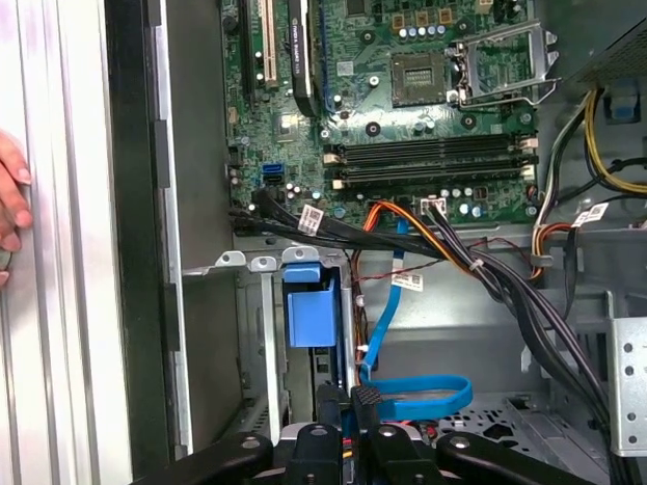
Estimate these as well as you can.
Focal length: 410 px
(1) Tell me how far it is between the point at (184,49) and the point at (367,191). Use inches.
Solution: 6.5 in
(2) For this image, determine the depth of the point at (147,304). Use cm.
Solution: 18.7 cm
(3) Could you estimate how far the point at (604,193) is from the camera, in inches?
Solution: 12.7 in
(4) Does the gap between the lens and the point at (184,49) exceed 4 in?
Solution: yep
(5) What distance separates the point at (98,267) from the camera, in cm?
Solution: 37.8 cm
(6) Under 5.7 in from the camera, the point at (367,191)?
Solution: nope
